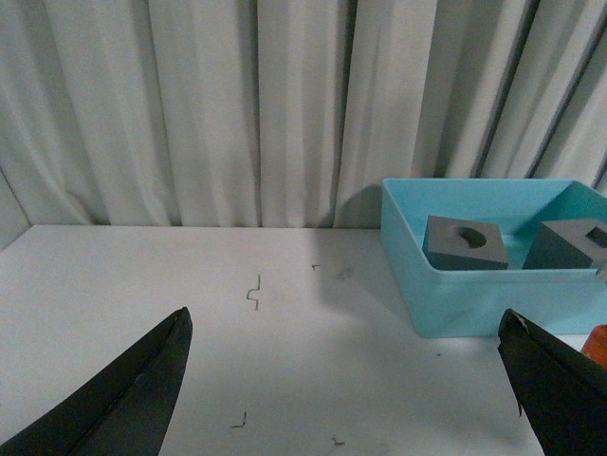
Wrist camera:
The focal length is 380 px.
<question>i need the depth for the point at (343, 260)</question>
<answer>22.2 inches.</answer>
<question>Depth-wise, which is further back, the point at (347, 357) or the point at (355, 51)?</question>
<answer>The point at (355, 51).</answer>
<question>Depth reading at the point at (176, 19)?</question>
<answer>17.9 inches.</answer>
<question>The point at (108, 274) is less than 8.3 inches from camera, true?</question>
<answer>No.</answer>
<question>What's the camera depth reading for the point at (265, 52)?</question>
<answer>18.7 inches.</answer>
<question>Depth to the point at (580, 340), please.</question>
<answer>17.1 inches.</answer>
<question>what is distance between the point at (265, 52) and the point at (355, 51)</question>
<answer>4.5 inches.</answer>
